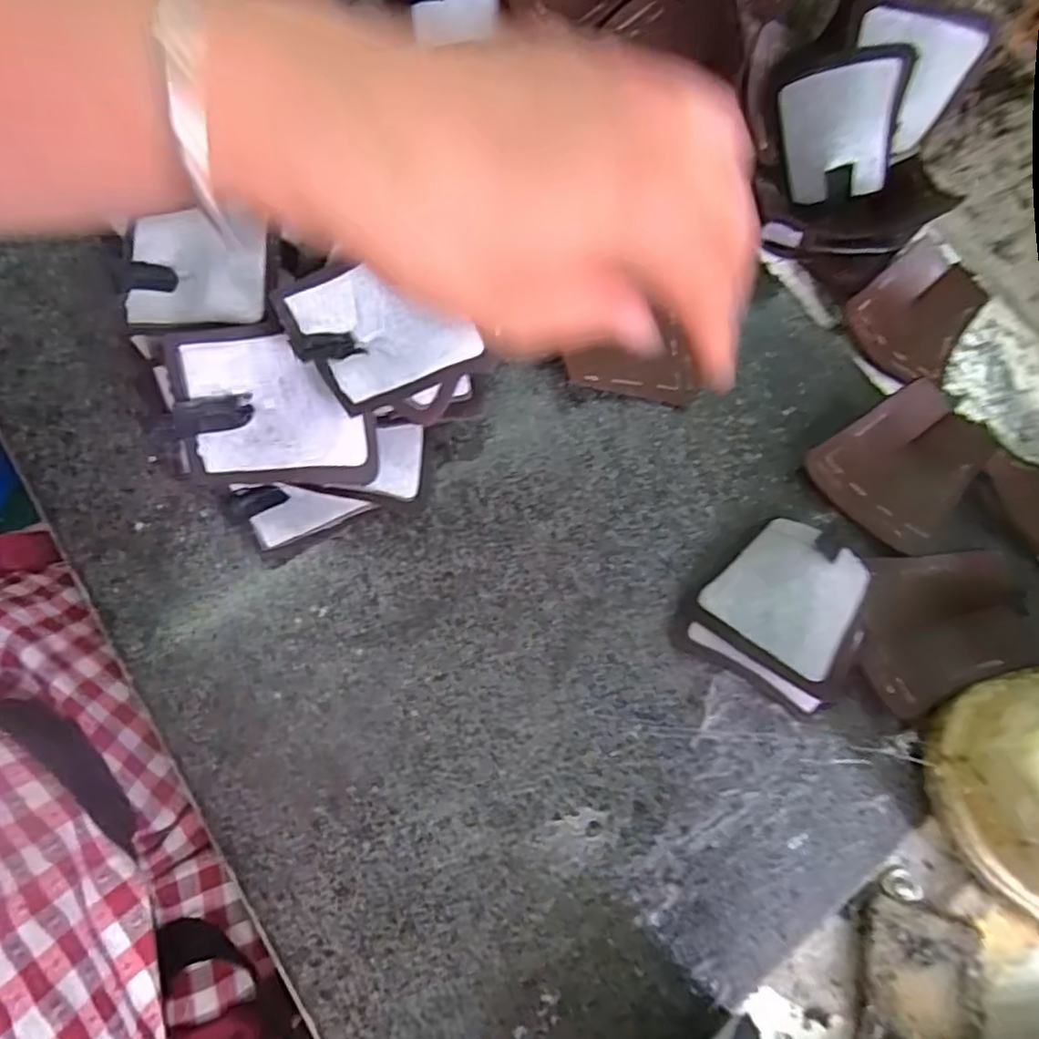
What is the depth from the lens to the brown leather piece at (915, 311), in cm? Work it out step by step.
Edge pixels: (870, 363), (964, 268)
True size across the view ≈ 7.8 cm
Apparent size = √((964 − 870)² + (363 − 268)²) = 134 px
Focal length ≈ 690 px
Depth = focal length × true size / apparent size = 690 × 7.8 / 134 = 40.2 cm
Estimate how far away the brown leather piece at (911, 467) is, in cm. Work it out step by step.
Edge pixels: (947, 398), (844, 515)
True size across the view ≈ 7.9 cm
Apparent size = √((947 − 844)² + (515 − 398)²) = 156 px
Depth = focal length × true size / apparent size = 690 × 7.9 / 156 = 34.9 cm
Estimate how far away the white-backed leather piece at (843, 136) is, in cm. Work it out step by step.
Edge pixels: (855, 52), (854, 197)
True size across the view ≈ 8.2 cm
Apparent size = √((855 − 854)² + (197 − 52)²) = 145 px
Depth = focal length × true size / apparent size = 690 × 8.2 / 145 = 39.0 cm
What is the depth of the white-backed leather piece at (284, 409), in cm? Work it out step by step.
Edge pixels: (183, 442), (376, 442)
True size across the view ≈ 8.3 cm
Apparent size = 376 − 183 = 193 px
Depth = focal length × true size / apparent size = 690 × 8.3 / 193 = 29.7 cm
